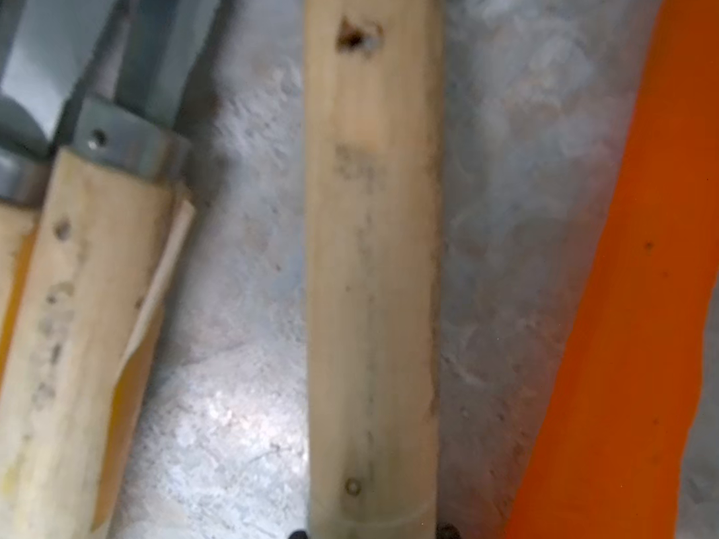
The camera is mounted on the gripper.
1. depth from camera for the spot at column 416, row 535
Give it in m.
Estimated at 0.068 metres.
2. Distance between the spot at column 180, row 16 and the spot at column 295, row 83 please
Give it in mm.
Approximately 20 millimetres.
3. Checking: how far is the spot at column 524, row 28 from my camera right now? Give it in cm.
Close to 7.6 centimetres.
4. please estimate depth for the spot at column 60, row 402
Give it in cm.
Looks like 7.5 centimetres.
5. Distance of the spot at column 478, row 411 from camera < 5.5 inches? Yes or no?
Yes.
